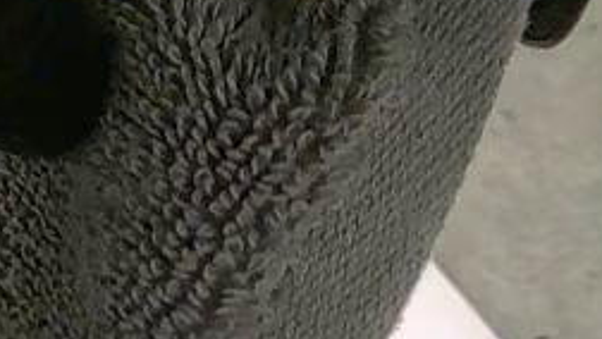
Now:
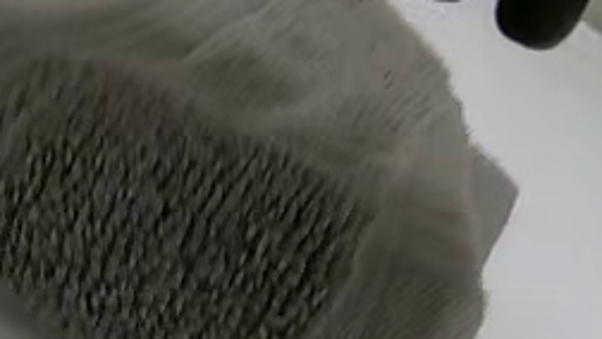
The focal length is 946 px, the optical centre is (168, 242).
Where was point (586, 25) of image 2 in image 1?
[486, 327]
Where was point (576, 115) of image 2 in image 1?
out of view
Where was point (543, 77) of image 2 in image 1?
out of view
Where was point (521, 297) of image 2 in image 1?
out of view
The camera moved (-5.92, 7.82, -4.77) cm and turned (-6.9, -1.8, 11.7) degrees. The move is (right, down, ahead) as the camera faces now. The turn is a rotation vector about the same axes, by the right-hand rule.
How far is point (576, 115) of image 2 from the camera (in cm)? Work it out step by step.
Match in image 1: out of view, so can't triangulate
Depth ~ 46.2 cm
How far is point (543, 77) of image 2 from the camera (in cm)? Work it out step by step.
Match in image 1: out of view, so can't triangulate
Depth ~ 47.5 cm
